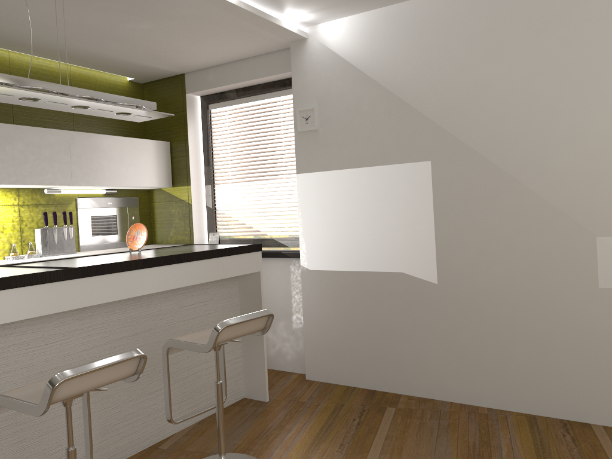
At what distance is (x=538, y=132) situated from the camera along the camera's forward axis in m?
3.24

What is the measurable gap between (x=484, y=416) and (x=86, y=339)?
2.43 metres

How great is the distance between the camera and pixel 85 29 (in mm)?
3645

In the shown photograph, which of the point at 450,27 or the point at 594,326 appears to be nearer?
the point at 594,326

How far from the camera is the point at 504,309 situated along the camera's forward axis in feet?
11.2

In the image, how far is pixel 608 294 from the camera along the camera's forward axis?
3.08 m

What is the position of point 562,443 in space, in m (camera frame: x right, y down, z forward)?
(1.42, 1.19, 2.93)

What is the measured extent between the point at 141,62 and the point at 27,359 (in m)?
2.82

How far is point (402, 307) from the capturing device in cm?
377

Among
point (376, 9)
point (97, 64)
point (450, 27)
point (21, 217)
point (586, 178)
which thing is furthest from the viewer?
point (97, 64)

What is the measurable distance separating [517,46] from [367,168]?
1245 mm

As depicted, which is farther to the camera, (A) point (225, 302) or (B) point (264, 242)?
(B) point (264, 242)

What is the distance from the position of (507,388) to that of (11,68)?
4.30 meters

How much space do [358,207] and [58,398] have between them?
2.54 meters

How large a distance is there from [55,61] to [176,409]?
3039 mm

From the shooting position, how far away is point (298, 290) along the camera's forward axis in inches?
172

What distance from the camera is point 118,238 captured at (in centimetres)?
490

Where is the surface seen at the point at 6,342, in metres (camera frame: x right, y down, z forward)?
(-1.38, 0.52, 2.44)

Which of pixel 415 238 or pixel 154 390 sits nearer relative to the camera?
pixel 154 390

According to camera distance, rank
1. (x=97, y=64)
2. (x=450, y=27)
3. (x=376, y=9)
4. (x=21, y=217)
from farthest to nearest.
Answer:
(x=97, y=64) > (x=21, y=217) > (x=376, y=9) > (x=450, y=27)

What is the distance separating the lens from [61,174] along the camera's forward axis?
4.08 m

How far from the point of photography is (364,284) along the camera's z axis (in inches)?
154

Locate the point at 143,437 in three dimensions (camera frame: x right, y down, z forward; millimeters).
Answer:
(-953, 1219, 3102)
